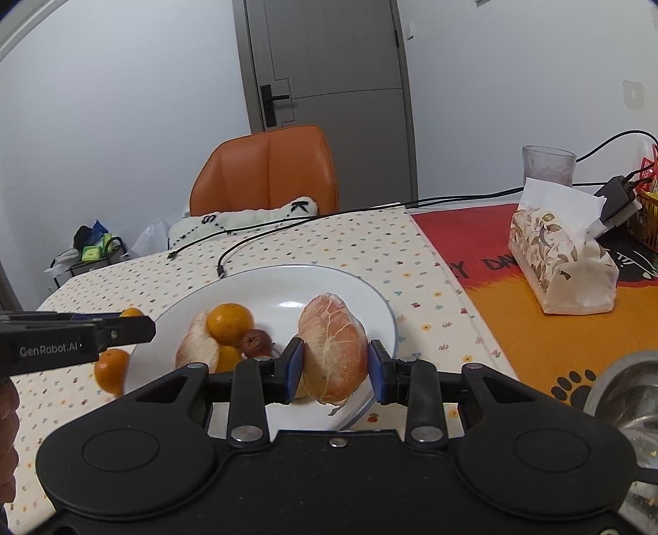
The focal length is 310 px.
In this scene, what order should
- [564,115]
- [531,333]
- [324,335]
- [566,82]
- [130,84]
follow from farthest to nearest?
1. [130,84]
2. [564,115]
3. [566,82]
4. [531,333]
5. [324,335]

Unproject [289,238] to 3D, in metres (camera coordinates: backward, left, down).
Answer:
(-0.462, 0.073, -0.051)

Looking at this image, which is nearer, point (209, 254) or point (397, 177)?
point (209, 254)

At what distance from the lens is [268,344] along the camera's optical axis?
8.89 inches

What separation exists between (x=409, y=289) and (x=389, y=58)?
161.1 centimetres

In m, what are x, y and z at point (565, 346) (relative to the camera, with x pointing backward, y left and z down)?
(-0.198, -0.188, 0.062)

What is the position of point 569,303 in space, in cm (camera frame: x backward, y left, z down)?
(-22.0, -20.9, 2.9)

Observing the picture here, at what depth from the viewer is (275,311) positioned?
0.906 feet

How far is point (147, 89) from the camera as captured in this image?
1.264 metres

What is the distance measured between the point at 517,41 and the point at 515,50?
1.14 inches

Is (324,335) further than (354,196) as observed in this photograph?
No

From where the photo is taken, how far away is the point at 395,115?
1.533 m

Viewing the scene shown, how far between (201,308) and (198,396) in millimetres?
215

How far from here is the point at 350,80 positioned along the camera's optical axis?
1418 millimetres

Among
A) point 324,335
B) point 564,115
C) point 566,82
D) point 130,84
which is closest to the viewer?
point 324,335

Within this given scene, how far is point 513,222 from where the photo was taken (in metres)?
0.325

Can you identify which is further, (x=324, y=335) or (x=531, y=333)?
(x=531, y=333)

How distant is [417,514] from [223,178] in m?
0.949

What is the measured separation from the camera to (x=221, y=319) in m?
0.230

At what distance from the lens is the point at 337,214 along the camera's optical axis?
517 mm

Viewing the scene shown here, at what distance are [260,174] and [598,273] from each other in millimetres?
849

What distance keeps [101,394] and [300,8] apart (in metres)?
1.801

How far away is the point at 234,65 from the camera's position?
130.3 centimetres
